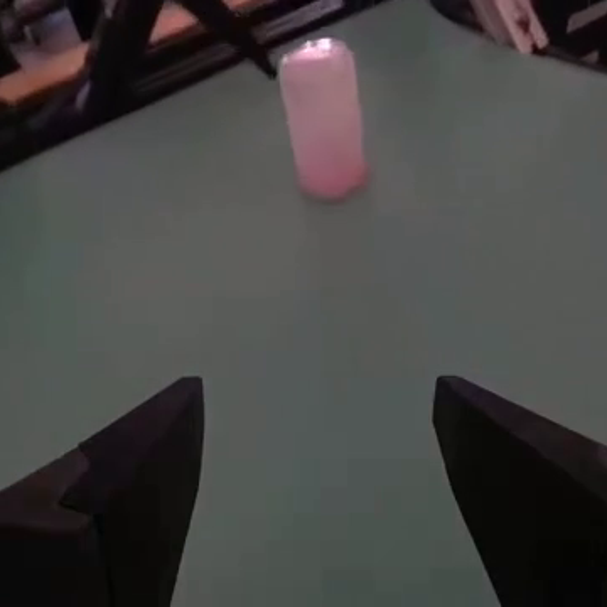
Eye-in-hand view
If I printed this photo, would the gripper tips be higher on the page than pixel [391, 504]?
yes
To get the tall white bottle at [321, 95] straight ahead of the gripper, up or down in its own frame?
up
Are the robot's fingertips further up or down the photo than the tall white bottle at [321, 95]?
down
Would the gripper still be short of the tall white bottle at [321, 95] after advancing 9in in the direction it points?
no
